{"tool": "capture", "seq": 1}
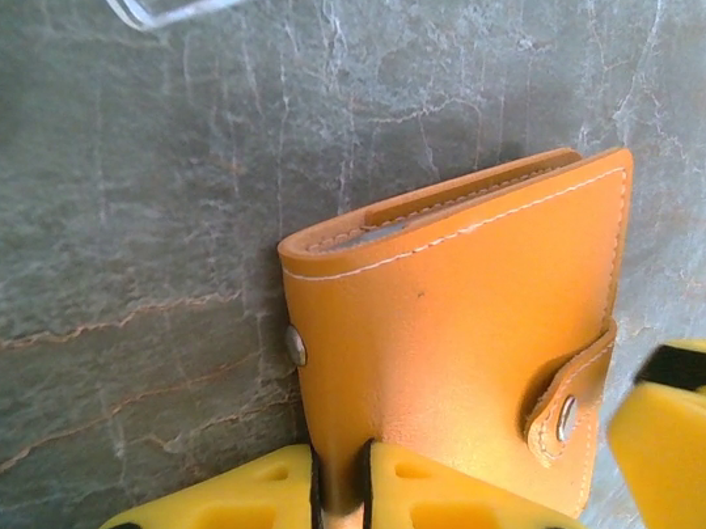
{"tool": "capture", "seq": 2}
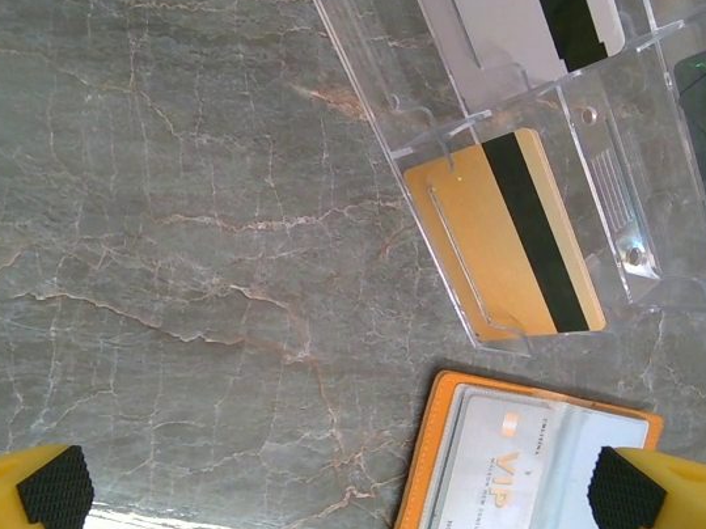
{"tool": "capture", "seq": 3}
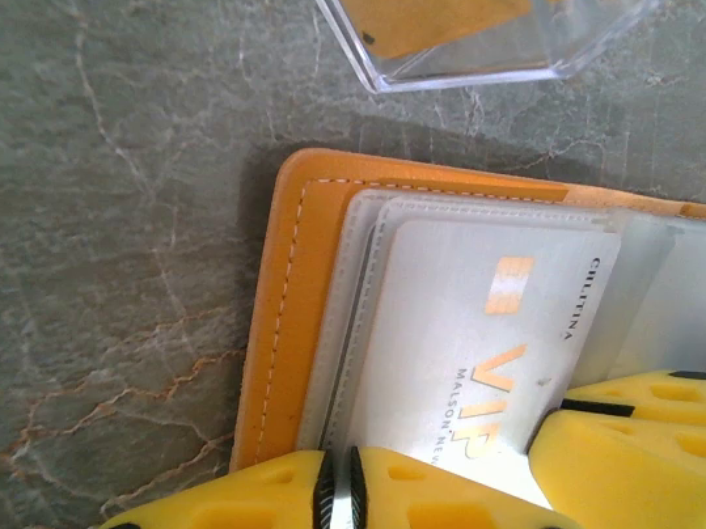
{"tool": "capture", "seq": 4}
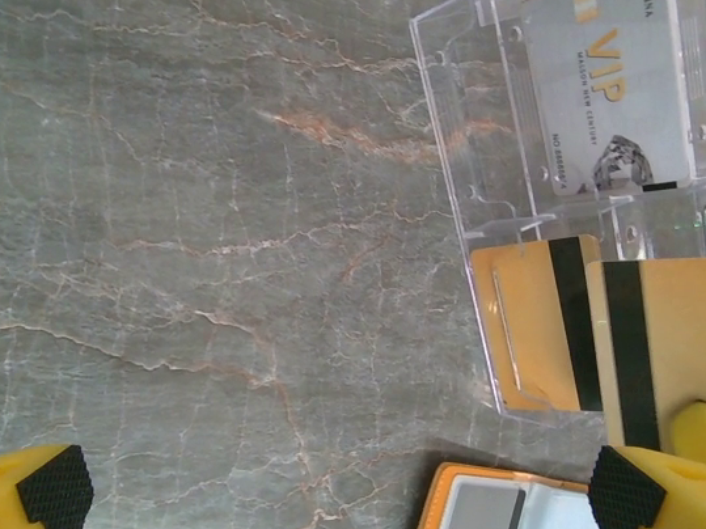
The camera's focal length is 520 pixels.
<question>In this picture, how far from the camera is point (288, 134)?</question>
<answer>From where the picture was taken, point (288, 134) is about 0.202 m away.</answer>
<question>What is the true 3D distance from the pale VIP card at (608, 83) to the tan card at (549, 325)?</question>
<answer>A straight line from the pale VIP card at (608, 83) to the tan card at (549, 325) would be 0.103 m long.</answer>
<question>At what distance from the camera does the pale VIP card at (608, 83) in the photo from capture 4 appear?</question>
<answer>From where the picture was taken, the pale VIP card at (608, 83) in the photo from capture 4 is about 0.215 m away.</answer>
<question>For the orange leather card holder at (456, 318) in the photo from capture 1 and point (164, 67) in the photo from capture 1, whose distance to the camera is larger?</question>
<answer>Comparing how far the orange leather card holder at (456, 318) in the photo from capture 1 and point (164, 67) in the photo from capture 1 are from the camera, the farther is the orange leather card holder at (456, 318) in the photo from capture 1.</answer>
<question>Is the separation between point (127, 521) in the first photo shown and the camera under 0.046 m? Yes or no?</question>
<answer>no</answer>
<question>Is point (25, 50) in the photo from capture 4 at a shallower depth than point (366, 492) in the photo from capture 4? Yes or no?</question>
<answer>yes</answer>
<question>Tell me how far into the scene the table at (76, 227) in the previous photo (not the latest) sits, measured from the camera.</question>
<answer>Along the camera's viewing axis, the table at (76, 227) in the previous photo (not the latest) is 0.065 m out.</answer>
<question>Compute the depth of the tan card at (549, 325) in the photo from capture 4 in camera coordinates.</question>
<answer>The picture puts the tan card at (549, 325) in the photo from capture 4 at a depth of 0.228 m.</answer>
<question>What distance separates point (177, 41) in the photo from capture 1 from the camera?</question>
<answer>The camera is separated from point (177, 41) in the photo from capture 1 by 0.060 m.</answer>
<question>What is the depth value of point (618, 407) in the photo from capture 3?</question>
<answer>The scene depth at point (618, 407) in the photo from capture 3 is 0.113 m.</answer>
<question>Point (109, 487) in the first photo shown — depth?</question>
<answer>The depth of point (109, 487) in the first photo shown is 0.070 m.</answer>
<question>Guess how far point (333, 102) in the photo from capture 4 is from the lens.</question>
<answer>From where the picture was taken, point (333, 102) in the photo from capture 4 is about 0.211 m away.</answer>
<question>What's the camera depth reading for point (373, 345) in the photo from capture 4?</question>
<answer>The camera sees point (373, 345) in the photo from capture 4 at a depth of 0.227 m.</answer>
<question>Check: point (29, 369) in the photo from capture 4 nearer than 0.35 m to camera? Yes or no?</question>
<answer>yes</answer>
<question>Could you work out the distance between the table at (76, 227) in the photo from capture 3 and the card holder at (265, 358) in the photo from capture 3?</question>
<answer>The card holder at (265, 358) in the photo from capture 3 lies at a distance from the table at (76, 227) in the photo from capture 3 of about 0.033 m.</answer>
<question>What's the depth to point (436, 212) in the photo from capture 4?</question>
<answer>The camera sees point (436, 212) in the photo from capture 4 at a depth of 0.241 m.</answer>
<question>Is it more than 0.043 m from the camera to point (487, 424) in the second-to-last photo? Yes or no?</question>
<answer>yes</answer>
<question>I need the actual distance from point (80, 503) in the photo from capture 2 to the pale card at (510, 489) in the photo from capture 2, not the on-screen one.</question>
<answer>distance from point (80, 503) in the photo from capture 2 to the pale card at (510, 489) in the photo from capture 2 is roughly 0.208 m</answer>
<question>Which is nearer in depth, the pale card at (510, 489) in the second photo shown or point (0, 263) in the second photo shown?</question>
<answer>Measured from the camera, the closer of the pale card at (510, 489) in the second photo shown and point (0, 263) in the second photo shown is point (0, 263) in the second photo shown.</answer>
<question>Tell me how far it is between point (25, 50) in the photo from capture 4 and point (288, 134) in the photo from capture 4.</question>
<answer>The straight-line distance between point (25, 50) in the photo from capture 4 and point (288, 134) in the photo from capture 4 is 0.090 m.</answer>
